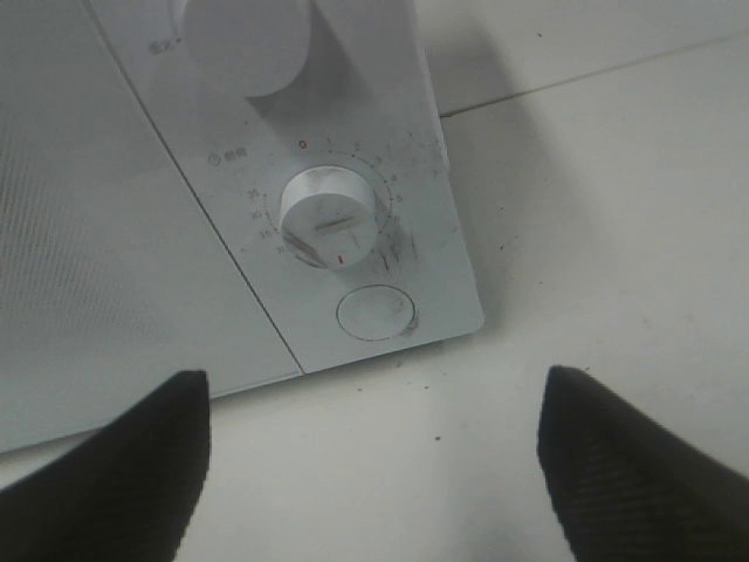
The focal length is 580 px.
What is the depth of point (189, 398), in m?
0.106
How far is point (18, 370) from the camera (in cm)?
27.9
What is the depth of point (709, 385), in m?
0.244
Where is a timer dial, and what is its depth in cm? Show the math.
Pixel: (329, 216)
Edge pixels: (329, 166), (329, 267)
Span in the image = 267 - 166 = 101 px
True span ≈ 3.8 cm
Depth = focal length · true span / span in the image = 580 · 3.8 / 101 = 21.8 cm
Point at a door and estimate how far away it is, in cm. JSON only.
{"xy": [94, 223], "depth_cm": 22.8}
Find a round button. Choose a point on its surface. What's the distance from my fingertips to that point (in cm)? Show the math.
Where the fingertips would meet: pixel (375, 410), depth ≈ 12.0 cm
Round button: pixel (377, 314), depth ≈ 26.5 cm
Forward = object depth - fingertip depth = 26.5 - 12.0 = 14.5 cm
Right of the fingertips ≈ 0.1 cm
Down from the fingertips ≈ -0.6 cm
Total distance = √(forward² + right² + down²) = √(14.5² + 0.1² + (-0.6)²) = 14.5 cm
